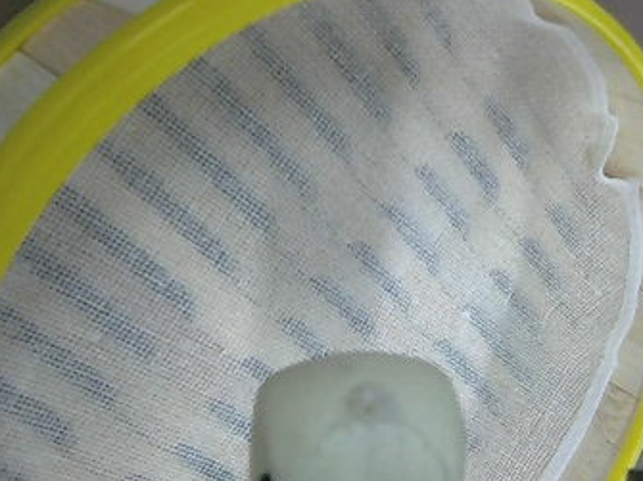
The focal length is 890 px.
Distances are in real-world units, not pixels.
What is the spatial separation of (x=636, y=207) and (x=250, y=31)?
0.14 meters

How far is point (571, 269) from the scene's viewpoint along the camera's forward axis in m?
0.28

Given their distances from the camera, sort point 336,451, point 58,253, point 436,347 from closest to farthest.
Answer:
point 336,451
point 58,253
point 436,347

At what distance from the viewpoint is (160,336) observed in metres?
0.22

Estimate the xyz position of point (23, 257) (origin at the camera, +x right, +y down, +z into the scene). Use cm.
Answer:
(-6.2, 0.3, 19.3)

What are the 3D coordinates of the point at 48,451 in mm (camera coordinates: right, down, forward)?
(-62, 49, 214)

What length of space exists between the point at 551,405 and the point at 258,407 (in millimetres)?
160

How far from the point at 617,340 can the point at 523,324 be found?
33 mm

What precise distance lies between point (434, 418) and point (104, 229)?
3.48 inches

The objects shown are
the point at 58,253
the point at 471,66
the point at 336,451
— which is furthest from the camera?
the point at 471,66

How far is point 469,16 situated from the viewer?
225mm

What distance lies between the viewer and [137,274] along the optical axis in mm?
210

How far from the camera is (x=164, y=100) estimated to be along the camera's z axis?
19.9 centimetres

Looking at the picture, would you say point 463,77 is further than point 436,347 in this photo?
No

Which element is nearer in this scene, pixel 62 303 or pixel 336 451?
pixel 336 451

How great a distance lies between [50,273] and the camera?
0.20m

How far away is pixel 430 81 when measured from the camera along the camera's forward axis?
0.23 m

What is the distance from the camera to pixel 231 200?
21.7 centimetres

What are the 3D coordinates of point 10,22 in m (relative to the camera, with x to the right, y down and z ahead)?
(-0.069, -0.049, 0.204)

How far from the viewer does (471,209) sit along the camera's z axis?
259 millimetres

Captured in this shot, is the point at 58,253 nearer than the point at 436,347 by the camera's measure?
Yes

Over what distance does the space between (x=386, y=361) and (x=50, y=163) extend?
0.07m

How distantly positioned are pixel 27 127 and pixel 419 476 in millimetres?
89
